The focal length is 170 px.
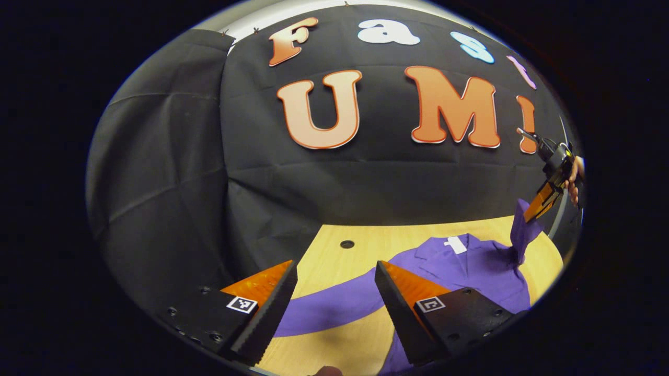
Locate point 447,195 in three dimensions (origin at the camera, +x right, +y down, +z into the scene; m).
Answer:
(0.466, 0.016, 0.574)

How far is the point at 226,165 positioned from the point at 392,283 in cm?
84.3

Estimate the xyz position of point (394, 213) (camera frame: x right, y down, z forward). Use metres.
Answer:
(0.257, 0.102, 0.672)

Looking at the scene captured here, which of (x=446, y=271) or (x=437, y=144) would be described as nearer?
(x=446, y=271)

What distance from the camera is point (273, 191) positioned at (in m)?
0.710

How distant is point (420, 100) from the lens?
0.419 meters

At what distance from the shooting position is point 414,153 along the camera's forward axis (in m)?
0.524

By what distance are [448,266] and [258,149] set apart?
0.883m

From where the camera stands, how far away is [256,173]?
0.682 meters

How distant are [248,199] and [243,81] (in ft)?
2.121

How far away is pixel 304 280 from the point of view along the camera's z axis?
441mm

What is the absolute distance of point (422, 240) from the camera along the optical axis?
0.584 meters

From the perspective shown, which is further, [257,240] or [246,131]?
[257,240]

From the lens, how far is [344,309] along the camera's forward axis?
1.051ft

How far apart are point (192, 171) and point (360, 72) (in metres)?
0.742

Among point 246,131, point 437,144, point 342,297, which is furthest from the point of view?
point 246,131

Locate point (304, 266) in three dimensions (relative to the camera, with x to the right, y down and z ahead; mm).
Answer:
(-100, 287, 512)

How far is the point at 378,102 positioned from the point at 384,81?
9.7 cm

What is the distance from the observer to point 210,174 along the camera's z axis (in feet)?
1.883

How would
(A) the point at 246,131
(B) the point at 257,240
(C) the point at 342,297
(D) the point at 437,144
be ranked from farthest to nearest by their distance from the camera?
(B) the point at 257,240, (A) the point at 246,131, (D) the point at 437,144, (C) the point at 342,297

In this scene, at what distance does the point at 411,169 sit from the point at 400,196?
0.135 meters

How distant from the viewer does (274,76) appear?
489 mm

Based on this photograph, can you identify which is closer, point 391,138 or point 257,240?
point 391,138
